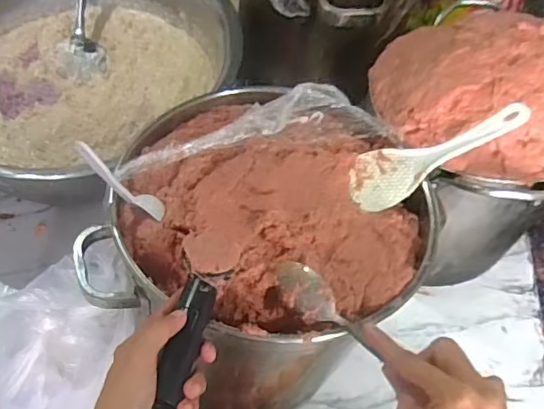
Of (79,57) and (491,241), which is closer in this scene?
(491,241)

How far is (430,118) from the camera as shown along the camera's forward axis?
0.688 m

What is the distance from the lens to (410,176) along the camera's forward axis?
56.0cm

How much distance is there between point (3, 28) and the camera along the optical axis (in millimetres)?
993

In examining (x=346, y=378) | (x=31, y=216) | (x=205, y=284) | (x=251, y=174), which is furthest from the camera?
(x=31, y=216)

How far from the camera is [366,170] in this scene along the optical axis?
57.0 centimetres

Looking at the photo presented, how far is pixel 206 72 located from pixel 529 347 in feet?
2.133

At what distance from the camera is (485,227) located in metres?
0.744

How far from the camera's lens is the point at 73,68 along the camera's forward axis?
2.978 feet

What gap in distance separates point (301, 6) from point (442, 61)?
0.815 ft

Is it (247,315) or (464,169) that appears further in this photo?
(464,169)

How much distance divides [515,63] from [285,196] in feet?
1.053

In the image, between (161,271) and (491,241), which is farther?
(491,241)

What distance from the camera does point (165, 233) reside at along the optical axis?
48.5cm

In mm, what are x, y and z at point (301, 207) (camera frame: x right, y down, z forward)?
(22, 6, 520)

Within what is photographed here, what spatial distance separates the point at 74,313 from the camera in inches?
23.45

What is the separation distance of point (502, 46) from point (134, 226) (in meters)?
0.462

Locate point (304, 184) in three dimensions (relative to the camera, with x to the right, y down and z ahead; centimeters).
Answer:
(2.5, -1.6, 53.9)

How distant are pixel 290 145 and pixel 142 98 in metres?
0.423

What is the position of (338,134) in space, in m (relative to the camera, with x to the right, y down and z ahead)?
(0.060, -0.067, 0.596)

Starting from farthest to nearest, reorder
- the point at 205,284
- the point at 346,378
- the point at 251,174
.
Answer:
the point at 346,378
the point at 251,174
the point at 205,284

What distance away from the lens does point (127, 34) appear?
1.017m

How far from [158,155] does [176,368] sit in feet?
0.781
